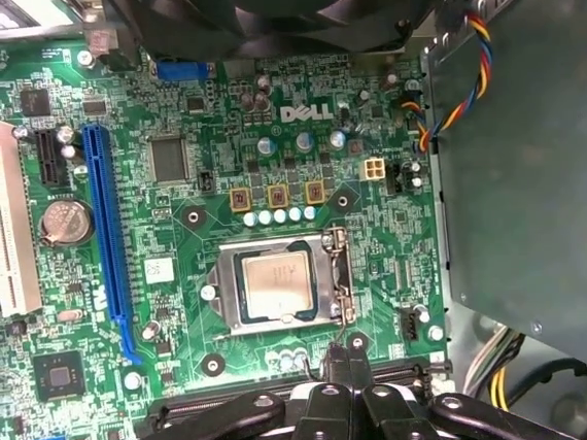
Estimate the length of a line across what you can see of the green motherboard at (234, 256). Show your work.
Actual size ≈ 20.2 cm
Edge pixels: (33, 256), (438, 256)
Size in pixels = 438 - 33 = 405 px
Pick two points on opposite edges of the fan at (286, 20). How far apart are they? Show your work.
Actual size ≈ 9.3 cm
Edge pixels: (124, 20), (422, 20)
Size in pixels = 422 - 124 = 298 px
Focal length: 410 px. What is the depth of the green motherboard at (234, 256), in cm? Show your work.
Depth = focal length * actual size / size in pixels = 410 * 20.2 / 405 = 20.4 cm
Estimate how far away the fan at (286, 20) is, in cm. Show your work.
Depth = focal length * actual size / size in pixels = 410 * 9.3 / 298 = 12.8 cm
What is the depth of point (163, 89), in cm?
19.7
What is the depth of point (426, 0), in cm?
12.6
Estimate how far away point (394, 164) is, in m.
0.205
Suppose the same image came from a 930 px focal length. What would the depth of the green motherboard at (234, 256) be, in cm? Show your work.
Depth = focal length * actual size / size in pixels = 930 * 20.2 / 405 = 46.4 cm
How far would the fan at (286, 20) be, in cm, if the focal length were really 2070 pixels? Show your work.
Depth = focal length * actual size / size in pixels = 2070 * 9.3 / 298 = 64.6 cm
